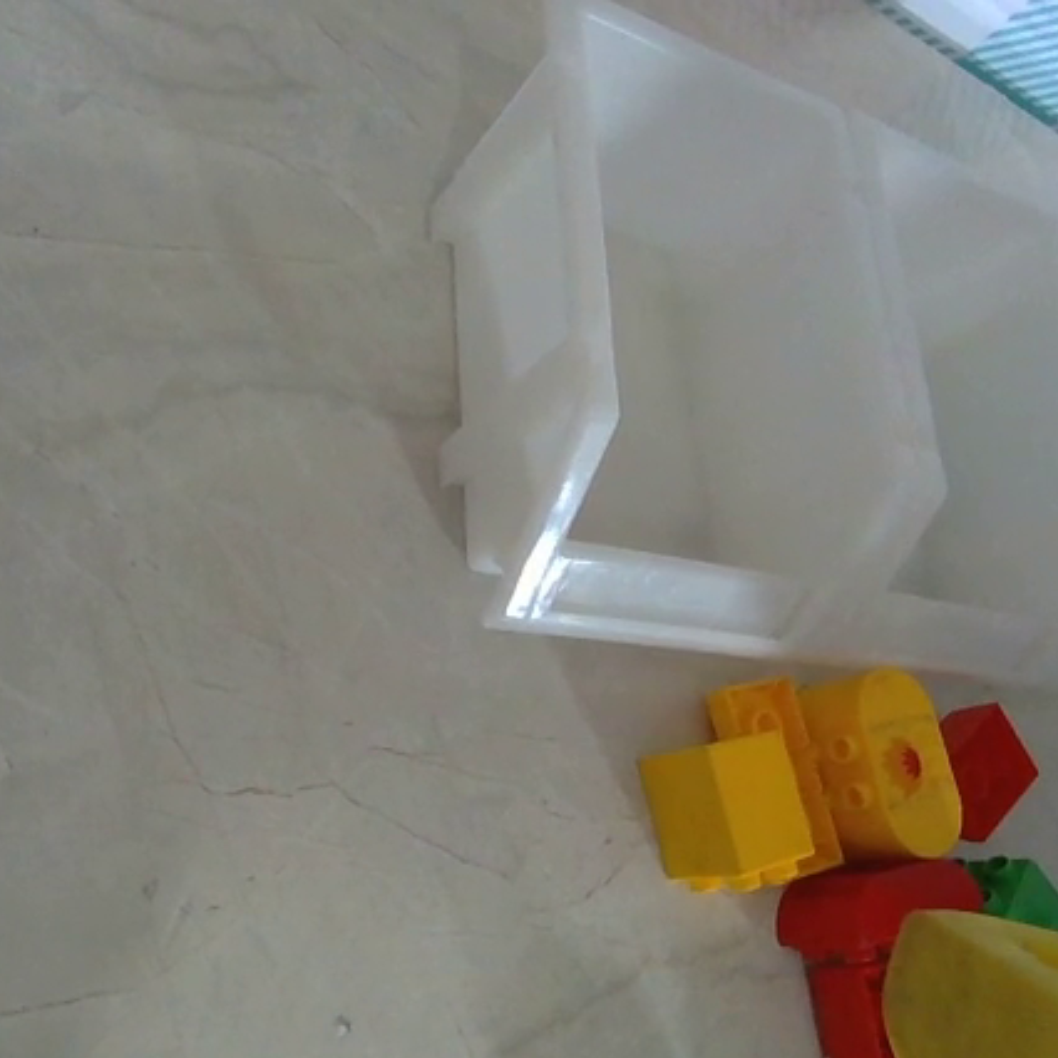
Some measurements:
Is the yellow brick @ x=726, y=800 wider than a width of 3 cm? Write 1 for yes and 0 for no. 1
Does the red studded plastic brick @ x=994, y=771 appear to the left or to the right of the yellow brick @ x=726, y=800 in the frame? Right
